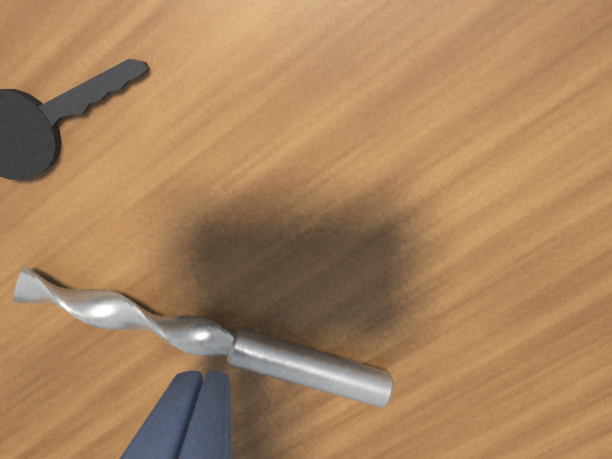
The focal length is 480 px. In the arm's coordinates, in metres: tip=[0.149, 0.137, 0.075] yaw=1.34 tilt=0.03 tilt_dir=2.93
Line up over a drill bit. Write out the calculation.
Drill bit: pixel (215, 341)
Spot straight below the gripper: (228, 300)
Error right in the image ~ -0.003 m
Error up in the image ~ -0.010 m
Image right, in the arm's axes = (cos(yaw), sin(yaw)) = (cos(1.34), sin(1.34)) = (0.229, 0.973)
Image up, in the arm's axes = (-sin(yaw), cos(yaw)) = (-0.973, 0.229)
Move = error right * image right + error up * image up = -0.003 * (0.229, 0.973) + (-0.010) * (-0.973, 0.229) = (0.009, -0.005) m
Target = tip + move = (0.149, 0.137) + (0.009, -0.005) = (0.158, 0.132) m
Length of the move = sqrt(0.009**2 + (-0.005)**2) = 0.010 m
Lined up already (within 0.02 m)? 0.010 < 0.02, so yes
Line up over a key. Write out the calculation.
Key: pixel (39, 120)
Spot straight below the gripper: (228, 300)
Error right in the image ~ -0.046 m
Error up in the image ~ 0.056 m
Image right, in the arm's axes = (cos(yaw), sin(yaw)) = (cos(1.34), sin(1.34)) = (0.229, 0.973)
Image up, in the arm's axes = (-sin(yaw), cos(yaw)) = (-0.973, 0.229)
Move = error right * image right + error up * image up = -0.046 * (0.229, 0.973) + 0.056 * (-0.973, 0.229) = (-0.065, -0.032) m
Target = tip + move = (0.149, 0.137) + (-0.065, -0.032) = (0.084, 0.105) m
Length of the move = sqrt((-0.065)**2 + (-0.032)**2) = 0.072 m
Lined up already (within 0.02 m)? 0.072 >= 0.02, so no
